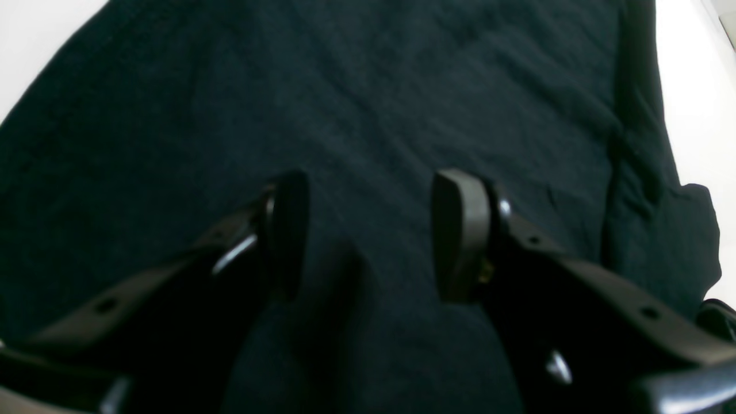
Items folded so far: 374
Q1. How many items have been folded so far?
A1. So far, 374 items have been folded.

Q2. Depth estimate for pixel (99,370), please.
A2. Approximately 4.5 cm.

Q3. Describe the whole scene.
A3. A large piece of dark fabric, possibly a garment, is spread over a white surface with some folds on the right side. Two black gripper fingers reach in from the bottom of the view, blurry and spaced apart. Bits of the white surface show at the upper corners.

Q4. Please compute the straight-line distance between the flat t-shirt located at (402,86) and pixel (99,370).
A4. Approximately 17.1 cm.

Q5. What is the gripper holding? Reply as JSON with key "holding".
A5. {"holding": null}

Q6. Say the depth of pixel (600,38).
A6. Approximately 25.9 cm.

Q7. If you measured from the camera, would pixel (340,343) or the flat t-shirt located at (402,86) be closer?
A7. Pixel (340,343).

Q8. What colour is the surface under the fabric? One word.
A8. White

